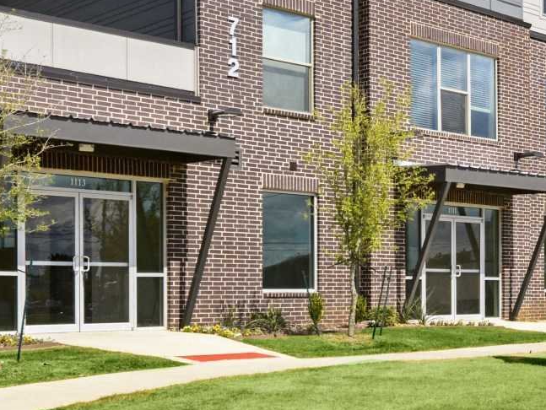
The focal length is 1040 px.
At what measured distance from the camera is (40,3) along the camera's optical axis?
22.0 metres

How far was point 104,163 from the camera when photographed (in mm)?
17111

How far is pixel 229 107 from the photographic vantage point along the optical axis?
60.5 ft

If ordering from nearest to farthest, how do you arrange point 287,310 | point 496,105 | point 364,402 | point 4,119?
point 364,402 → point 4,119 → point 287,310 → point 496,105

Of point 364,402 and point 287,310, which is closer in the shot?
point 364,402

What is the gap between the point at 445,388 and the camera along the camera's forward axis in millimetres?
10973

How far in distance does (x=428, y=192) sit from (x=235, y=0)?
17.4 ft

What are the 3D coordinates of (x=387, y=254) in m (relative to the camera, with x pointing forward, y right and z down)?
(20.73, 2.31, 0.99)

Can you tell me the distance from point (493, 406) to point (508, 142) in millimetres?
14395

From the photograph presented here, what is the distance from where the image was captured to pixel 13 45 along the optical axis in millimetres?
16189

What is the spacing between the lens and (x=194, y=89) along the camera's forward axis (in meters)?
18.1

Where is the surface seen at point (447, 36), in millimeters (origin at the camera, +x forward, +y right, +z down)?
(22144, 3747, -3605)

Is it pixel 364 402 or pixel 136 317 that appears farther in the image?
pixel 136 317

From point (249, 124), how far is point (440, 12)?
5.85m

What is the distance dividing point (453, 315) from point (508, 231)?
262cm

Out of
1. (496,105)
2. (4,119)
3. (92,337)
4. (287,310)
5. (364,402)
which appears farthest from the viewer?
(496,105)

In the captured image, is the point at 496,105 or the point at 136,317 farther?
the point at 496,105

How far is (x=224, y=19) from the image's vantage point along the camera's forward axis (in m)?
18.5

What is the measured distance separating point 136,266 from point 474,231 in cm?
869

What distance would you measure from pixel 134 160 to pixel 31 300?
2.87m

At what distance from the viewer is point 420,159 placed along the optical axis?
21.4m

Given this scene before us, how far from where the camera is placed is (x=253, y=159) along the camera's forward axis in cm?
1877

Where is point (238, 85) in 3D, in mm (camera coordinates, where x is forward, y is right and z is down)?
(18686, -611, -2138)
